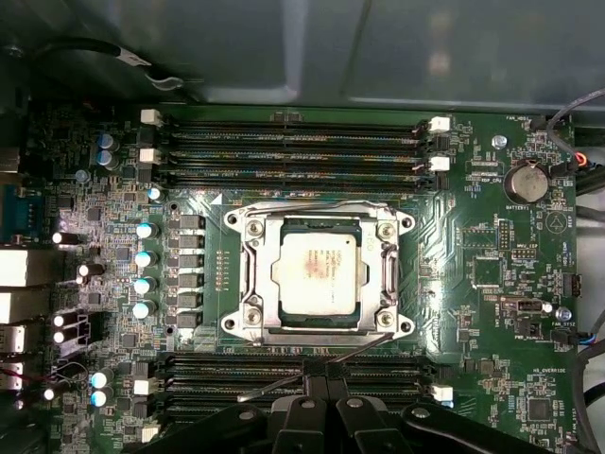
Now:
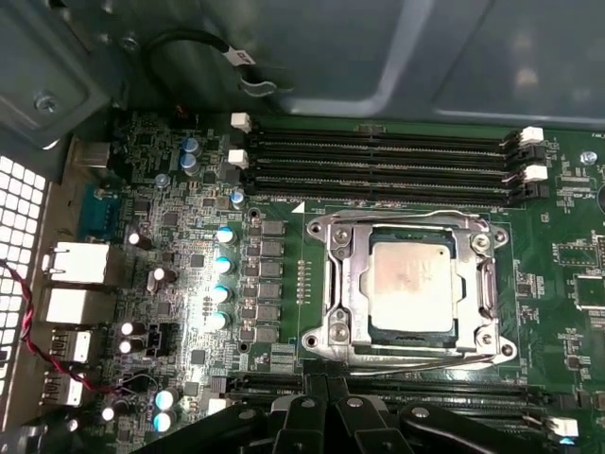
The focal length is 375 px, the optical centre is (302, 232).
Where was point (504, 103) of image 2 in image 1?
[414, 92]
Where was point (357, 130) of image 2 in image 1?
[273, 119]
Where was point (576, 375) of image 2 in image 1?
[465, 346]
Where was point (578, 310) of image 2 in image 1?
[473, 289]
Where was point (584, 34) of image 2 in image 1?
[466, 40]
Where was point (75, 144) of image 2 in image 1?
out of view
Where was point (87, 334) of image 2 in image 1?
[21, 328]
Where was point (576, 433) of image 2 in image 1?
[450, 398]
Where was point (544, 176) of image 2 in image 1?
[447, 167]
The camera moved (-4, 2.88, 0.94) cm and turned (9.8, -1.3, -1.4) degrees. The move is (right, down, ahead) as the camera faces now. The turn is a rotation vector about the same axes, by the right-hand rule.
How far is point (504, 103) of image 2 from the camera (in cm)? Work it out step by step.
Match in image 1: (414, 92)
Lens distortion: small
With the camera's turn undone = (414, 92) rotated by (-9.8, 1.3, 1.4) degrees = (420, 163)
Shift in x = 420 - 504 = -84 px
Pixels from centre = 420 - 302 = 118 px
Depth = (focal length * move right - pixels from centre * move ahead) / shift = (375 * (-4) - 118 * 0.94) / (-84) = (-1500 - 110.92) / (-84) = -1610.92 / (-84) = 19.2 cm
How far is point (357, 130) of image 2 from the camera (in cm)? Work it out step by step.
Match in image 1: (273, 119)
Lens distortion: small
With the camera's turn undone = (273, 119) rotated by (-9.8, 1.3, 1.4) degrees = (284, 186)
Shift in x = 284 - 357 = -73 px
Pixels from centre = 284 - 302 = -18 px
Depth = (focal length * move right - pixels from centre * move ahead) / shift = (375 * (-4) - (-18) * 0.94) / (-73) = (-1500 - (-16.92)) / (-73) = -1483.08 / (-73) = 20.3 cm
